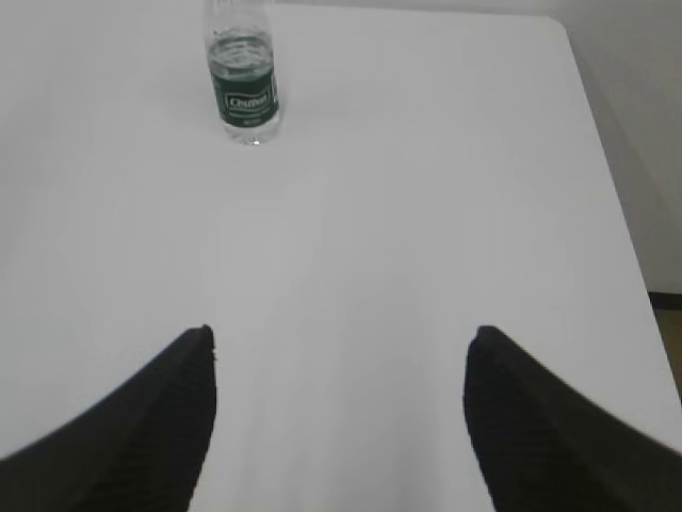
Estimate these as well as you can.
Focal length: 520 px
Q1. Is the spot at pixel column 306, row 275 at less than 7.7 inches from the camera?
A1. No

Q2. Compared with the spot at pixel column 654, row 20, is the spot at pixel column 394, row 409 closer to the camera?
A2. Yes

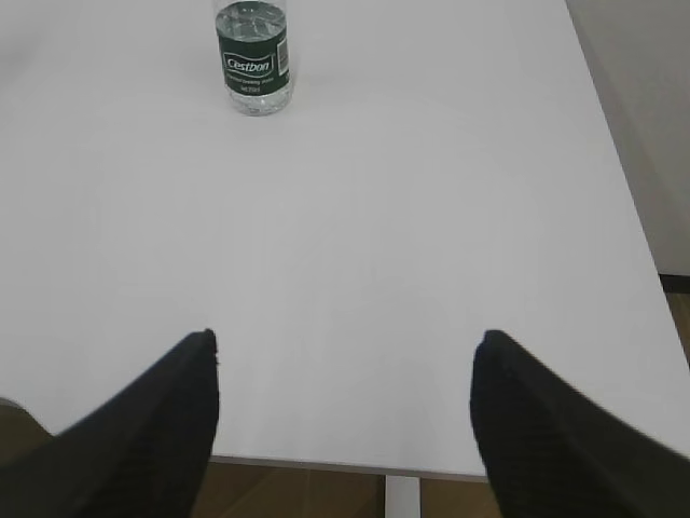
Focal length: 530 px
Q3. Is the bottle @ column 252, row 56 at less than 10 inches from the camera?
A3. No

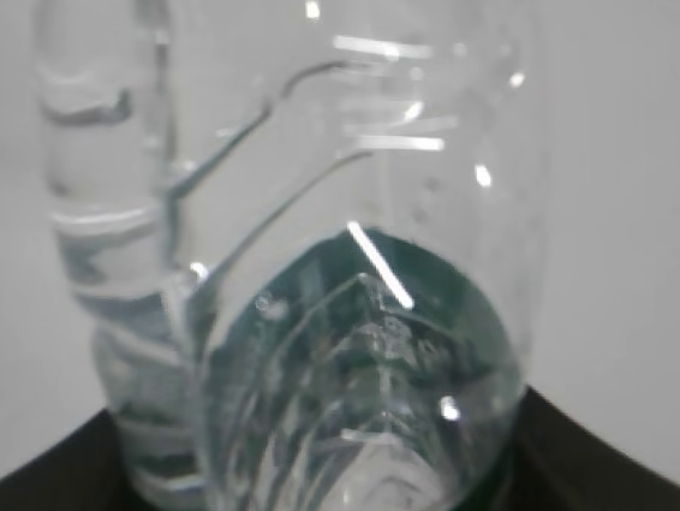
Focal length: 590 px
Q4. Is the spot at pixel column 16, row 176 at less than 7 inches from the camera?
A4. No

